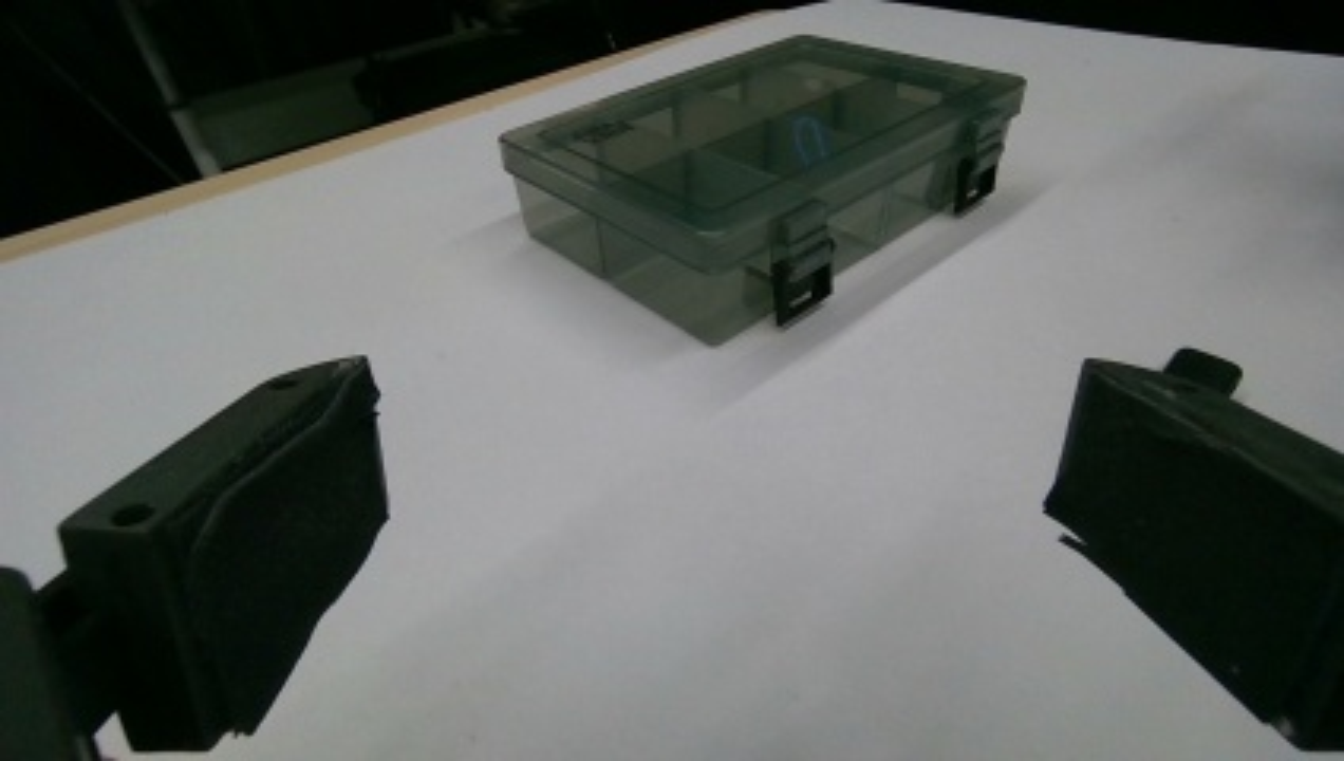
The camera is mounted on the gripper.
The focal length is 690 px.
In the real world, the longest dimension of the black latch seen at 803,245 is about 0.039 metres.
